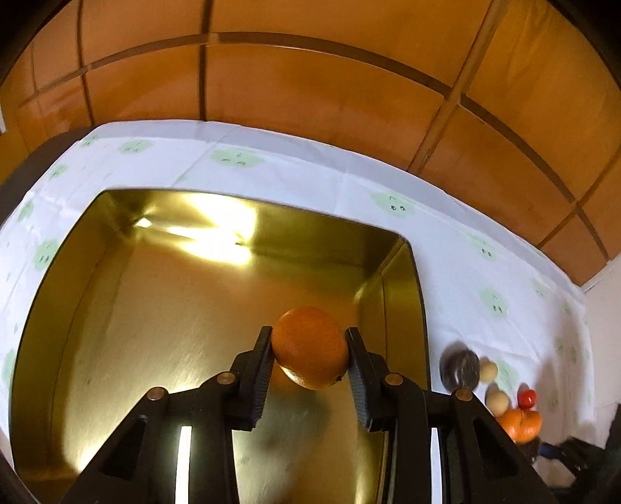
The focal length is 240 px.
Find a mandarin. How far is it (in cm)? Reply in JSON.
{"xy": [309, 347], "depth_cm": 9.5}
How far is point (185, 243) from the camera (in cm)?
19.1
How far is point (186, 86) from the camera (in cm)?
28.2
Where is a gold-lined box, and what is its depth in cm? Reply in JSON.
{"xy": [163, 310], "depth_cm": 15.8}
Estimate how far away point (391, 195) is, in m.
0.29
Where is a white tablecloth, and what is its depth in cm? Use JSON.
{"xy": [311, 170], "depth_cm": 28.2}
